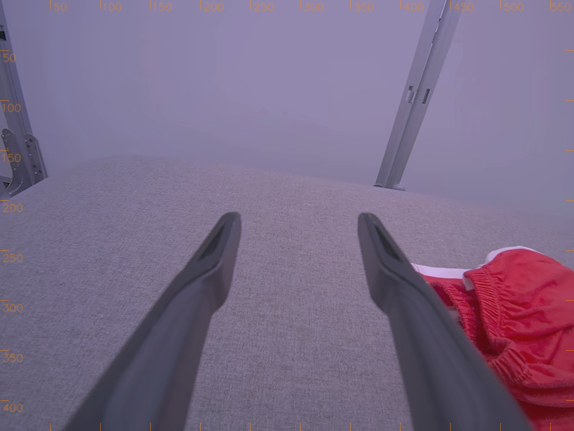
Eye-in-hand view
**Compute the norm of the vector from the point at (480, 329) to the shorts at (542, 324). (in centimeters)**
Best guess: 4.3 cm.

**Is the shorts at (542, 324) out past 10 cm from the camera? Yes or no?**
yes

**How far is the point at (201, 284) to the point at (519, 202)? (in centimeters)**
That's roughly 93.4 cm.

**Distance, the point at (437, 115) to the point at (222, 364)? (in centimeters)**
approx 68.4 cm

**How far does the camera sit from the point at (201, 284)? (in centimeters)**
It's 8.0 cm away.

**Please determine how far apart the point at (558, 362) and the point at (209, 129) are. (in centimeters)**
Somewhere around 68.8 cm.

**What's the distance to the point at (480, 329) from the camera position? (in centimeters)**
20.2 cm.

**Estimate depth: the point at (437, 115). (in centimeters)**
65.2 cm or so.

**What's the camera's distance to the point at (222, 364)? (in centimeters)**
Roughly 19.3 cm.

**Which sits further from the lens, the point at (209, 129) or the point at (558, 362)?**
The point at (209, 129), by depth.

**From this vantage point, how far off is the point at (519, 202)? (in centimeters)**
75.4 cm, roughly.

